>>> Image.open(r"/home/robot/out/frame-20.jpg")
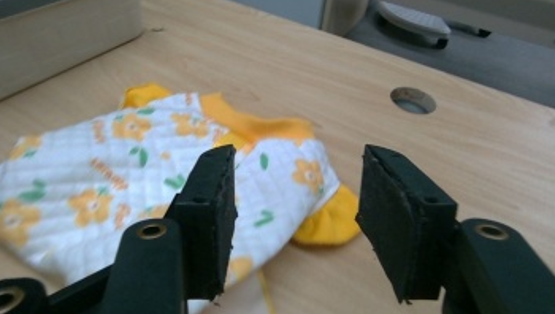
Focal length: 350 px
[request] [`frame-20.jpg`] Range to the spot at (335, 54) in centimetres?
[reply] 43.3
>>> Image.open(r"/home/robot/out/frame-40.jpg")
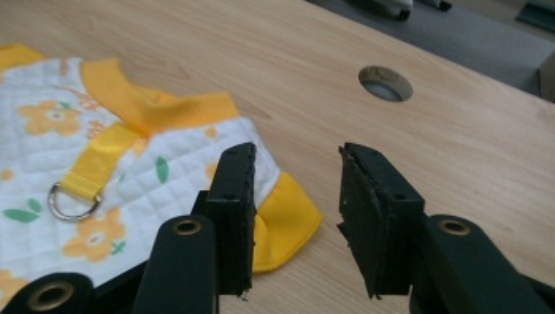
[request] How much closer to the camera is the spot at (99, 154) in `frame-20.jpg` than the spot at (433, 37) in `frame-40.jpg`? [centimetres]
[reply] 130.5
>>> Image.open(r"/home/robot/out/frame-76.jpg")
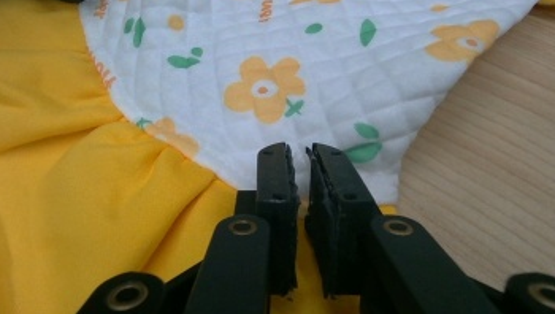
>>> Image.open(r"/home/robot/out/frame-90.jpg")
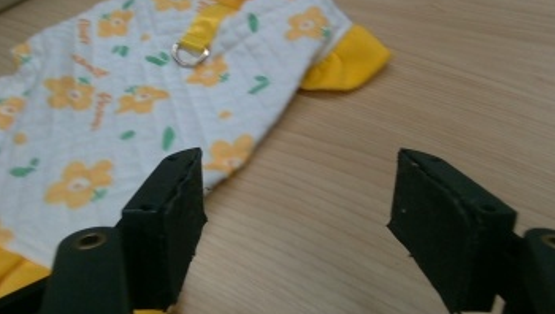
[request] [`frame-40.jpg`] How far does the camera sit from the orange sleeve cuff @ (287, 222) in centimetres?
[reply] 18.5
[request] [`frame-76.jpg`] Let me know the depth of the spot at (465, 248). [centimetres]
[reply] 11.1
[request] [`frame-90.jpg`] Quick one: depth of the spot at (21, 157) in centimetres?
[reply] 17.5
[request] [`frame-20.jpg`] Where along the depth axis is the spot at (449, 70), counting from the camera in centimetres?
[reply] 150.7
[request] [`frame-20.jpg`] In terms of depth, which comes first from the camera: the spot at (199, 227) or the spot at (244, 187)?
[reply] spot at (199, 227)
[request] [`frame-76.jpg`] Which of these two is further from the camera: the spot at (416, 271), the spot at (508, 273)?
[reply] spot at (508, 273)
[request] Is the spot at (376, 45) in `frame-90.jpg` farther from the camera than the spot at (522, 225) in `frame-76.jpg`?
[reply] yep
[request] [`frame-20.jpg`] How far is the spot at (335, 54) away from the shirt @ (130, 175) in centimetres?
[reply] 29.6
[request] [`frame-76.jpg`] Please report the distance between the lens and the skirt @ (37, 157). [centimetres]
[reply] 11.4
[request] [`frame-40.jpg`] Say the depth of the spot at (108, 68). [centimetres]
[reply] 22.7
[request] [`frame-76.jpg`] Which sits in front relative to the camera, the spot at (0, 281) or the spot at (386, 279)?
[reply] spot at (386, 279)
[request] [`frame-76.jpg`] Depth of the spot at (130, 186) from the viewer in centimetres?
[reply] 9.5
